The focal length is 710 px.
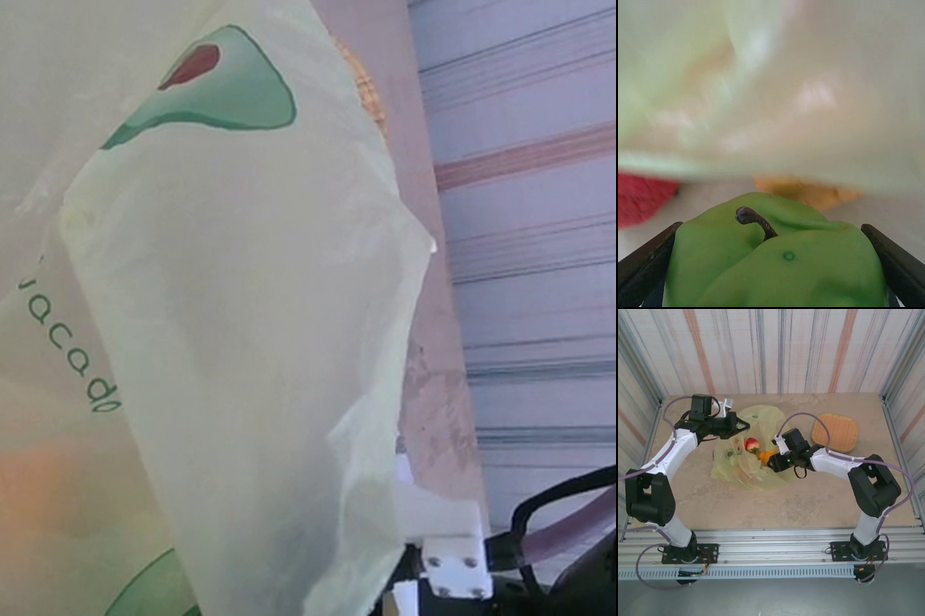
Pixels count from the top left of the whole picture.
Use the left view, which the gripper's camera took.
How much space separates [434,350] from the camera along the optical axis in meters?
0.69

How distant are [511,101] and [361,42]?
0.20 m

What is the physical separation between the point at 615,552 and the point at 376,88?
0.51 metres

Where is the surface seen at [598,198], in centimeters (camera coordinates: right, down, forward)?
(28.5, -10.8, 71.7)

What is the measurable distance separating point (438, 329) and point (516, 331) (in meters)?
0.12

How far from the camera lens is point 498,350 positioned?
0.79m

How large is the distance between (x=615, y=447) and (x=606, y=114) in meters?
0.33

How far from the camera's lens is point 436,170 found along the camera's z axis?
79.7 centimetres

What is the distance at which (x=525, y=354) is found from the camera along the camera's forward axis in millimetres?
777

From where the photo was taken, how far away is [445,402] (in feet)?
2.28

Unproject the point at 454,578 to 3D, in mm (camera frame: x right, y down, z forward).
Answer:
(38, 71, 187)

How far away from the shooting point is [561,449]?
0.77 m

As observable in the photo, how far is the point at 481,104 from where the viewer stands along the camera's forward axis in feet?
2.50

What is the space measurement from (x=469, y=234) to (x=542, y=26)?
217mm

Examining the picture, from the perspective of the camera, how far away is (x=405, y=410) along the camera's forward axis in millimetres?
625

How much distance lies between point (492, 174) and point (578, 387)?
24.0 centimetres

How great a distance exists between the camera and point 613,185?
708 millimetres

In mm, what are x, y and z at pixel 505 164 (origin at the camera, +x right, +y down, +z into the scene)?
(206, -149, 758)
